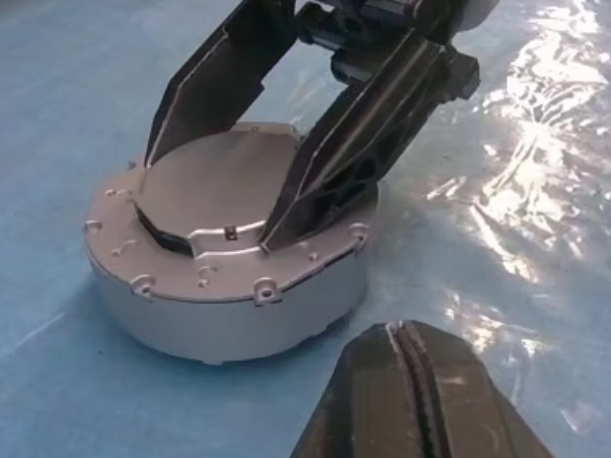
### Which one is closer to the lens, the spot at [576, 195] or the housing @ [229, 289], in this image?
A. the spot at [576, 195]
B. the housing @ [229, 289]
B

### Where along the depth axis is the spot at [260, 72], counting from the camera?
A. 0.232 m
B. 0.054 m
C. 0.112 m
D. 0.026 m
A

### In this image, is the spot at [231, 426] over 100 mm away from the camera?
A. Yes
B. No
A

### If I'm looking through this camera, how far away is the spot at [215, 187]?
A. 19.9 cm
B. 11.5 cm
A

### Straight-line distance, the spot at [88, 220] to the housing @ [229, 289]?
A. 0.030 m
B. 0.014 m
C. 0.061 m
C

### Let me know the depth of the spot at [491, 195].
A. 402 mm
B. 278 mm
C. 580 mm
B

